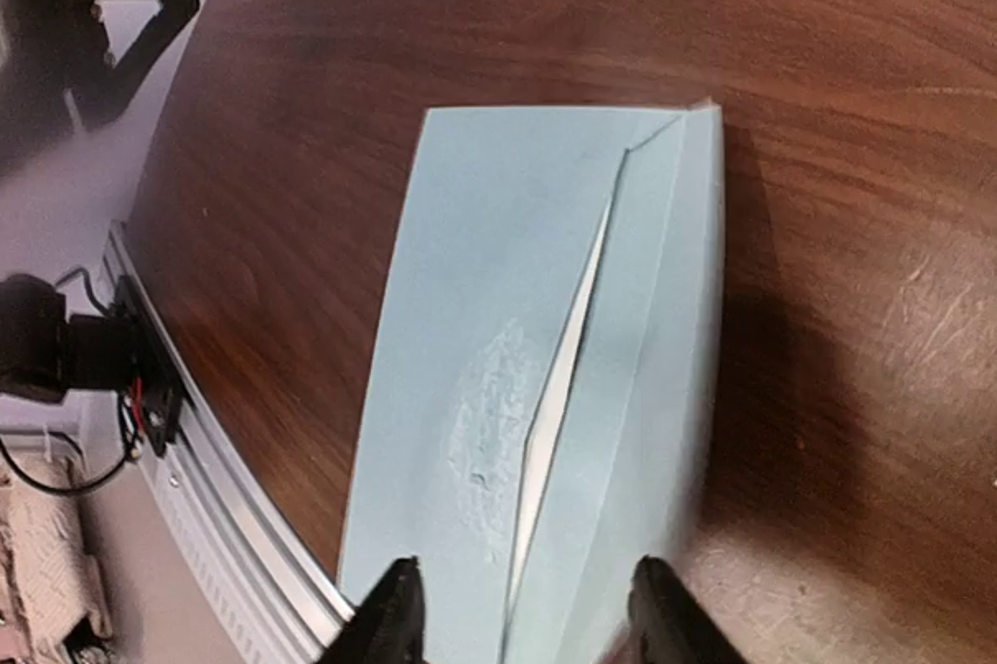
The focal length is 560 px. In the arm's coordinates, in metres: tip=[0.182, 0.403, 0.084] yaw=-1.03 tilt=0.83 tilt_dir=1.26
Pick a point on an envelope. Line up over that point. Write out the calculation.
Envelope: pixel (534, 442)
Where the gripper would land: (670, 511)
Gap right in the picture ≈ -0.045 m
Gap up in the picture ≈ 0.020 m
Picture right, in the arm's axes = (cos(yaw), sin(yaw)) = (cos(-1.03), sin(-1.03)) = (0.515, -0.857)
Picture up, in the arm's axes = (-sin(yaw), cos(yaw)) = (0.857, 0.515)
Move = gap right · picture right + gap up · picture up = -0.045 · (0.515, -0.857) + 0.020 · (0.857, 0.515) = (-0.006, 0.049) m
Goal = tip + move = (0.182, 0.403) + (-0.006, 0.049) = (0.176, 0.452) m
Distance to move = √((-0.006)² + 0.049²) = 0.049 m
Already lined up (within 0.02 m)? 0.049 ≥ 0.02, so no
